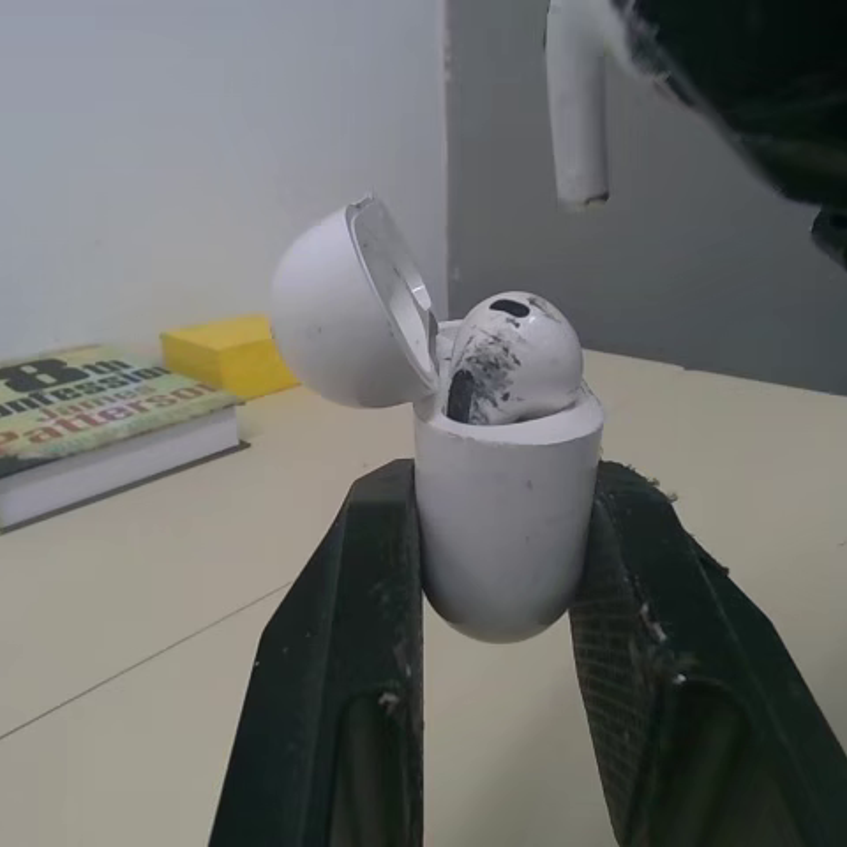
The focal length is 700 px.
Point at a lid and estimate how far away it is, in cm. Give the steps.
Location: (353, 318)
Edge pixels: (313, 228), (389, 404)
Span in pixels = sqrt((389 - 313)^2 + (404 - 228)^2) = 192 px
Physical span: about 1.9 cm
Distance from the camera = focal length * physical span / span in pixels = 700 * 1.9 / 192 = 6.9 cm
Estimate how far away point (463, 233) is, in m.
0.91
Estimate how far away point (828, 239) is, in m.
0.12
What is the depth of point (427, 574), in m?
0.08
